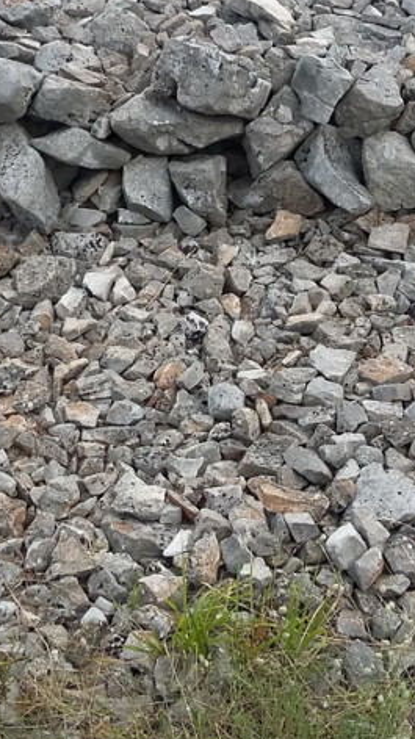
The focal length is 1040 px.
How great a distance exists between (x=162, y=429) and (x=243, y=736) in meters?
1.28

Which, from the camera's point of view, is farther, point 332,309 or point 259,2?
point 259,2

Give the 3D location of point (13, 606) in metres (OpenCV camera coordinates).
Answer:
(-0.61, 0.74, 3.39)

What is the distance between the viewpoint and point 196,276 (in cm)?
459

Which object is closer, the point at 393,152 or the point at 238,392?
the point at 238,392

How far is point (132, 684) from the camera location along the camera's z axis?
318 cm

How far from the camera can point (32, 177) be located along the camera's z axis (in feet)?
15.9

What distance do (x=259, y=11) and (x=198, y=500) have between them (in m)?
2.79

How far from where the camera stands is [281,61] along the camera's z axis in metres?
4.97

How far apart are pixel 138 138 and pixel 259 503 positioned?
2.04 meters

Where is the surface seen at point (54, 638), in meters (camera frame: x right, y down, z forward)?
(-0.47, 0.81, 3.30)

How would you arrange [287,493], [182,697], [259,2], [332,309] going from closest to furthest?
[182,697] → [287,493] → [332,309] → [259,2]

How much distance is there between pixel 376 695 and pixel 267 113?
2.82m

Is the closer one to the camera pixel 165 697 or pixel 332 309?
pixel 165 697

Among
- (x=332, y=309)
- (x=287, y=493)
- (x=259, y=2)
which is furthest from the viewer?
(x=259, y=2)

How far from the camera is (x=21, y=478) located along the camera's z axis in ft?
12.4

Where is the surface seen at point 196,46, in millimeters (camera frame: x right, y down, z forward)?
(-52, -1531, 4777)

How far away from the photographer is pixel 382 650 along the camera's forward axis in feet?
10.5

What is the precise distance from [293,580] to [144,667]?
21.1 inches

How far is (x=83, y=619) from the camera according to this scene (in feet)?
11.0

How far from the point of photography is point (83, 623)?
3.35 meters

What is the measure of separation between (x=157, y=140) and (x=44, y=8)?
1.20 meters

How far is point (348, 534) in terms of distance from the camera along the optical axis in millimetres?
3503
